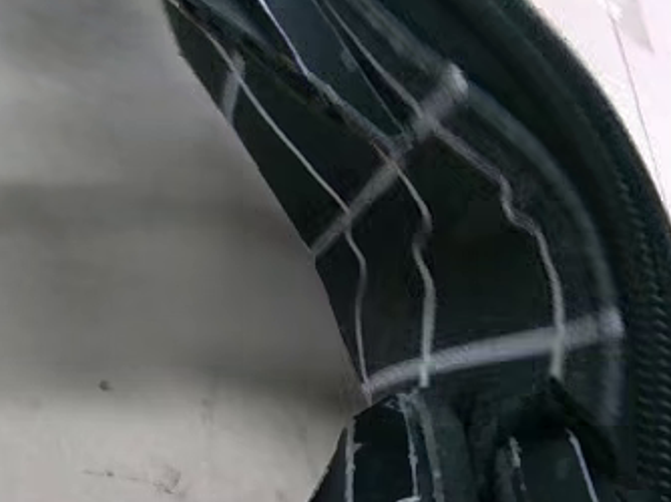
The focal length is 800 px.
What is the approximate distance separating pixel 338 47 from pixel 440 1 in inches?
0.67

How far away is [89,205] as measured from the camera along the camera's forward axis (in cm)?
18.7

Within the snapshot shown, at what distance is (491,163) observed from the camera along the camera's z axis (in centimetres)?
10.0

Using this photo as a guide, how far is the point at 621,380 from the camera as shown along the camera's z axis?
0.086 meters

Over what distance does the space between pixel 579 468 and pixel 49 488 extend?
0.114 meters

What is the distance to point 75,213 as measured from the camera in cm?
18.4

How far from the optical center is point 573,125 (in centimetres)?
9.3

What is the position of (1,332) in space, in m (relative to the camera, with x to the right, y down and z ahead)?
(-0.069, 0.017, 0.163)

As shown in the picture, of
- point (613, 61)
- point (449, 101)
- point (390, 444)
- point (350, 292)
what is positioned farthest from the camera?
point (613, 61)

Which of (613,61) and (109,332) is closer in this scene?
(109,332)

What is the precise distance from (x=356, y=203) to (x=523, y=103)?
4.8cm

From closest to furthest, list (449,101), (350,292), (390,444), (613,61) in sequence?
(390,444) < (449,101) < (350,292) < (613,61)

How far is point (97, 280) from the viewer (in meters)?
0.178

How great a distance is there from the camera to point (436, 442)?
0.262 ft

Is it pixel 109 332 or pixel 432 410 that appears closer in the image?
pixel 432 410

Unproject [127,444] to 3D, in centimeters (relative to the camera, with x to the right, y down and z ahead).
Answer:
(-4.3, 4.0, 16.2)

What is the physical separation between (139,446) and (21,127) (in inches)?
3.20

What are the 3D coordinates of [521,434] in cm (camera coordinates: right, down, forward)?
(2.0, 1.9, 8.1)

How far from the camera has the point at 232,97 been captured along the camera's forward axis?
171 mm

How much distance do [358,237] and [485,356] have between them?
0.142ft

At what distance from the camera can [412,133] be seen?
0.111 meters

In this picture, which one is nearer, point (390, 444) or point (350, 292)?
point (390, 444)

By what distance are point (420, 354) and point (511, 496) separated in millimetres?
51
